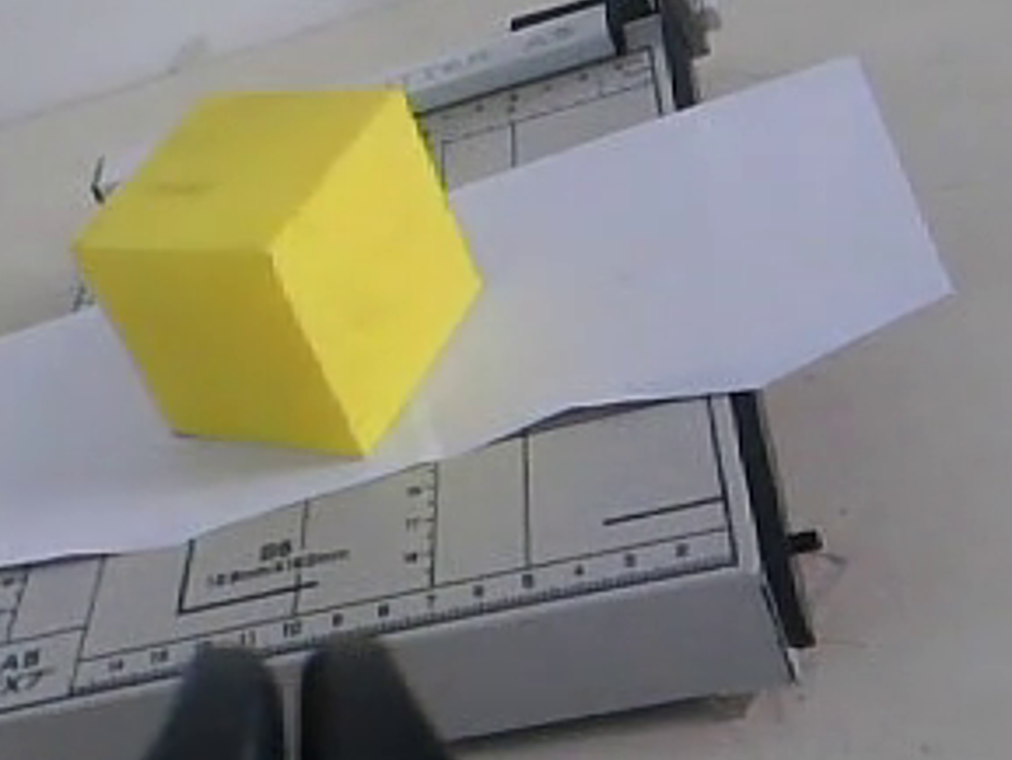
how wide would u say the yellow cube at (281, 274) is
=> 3.2 inches
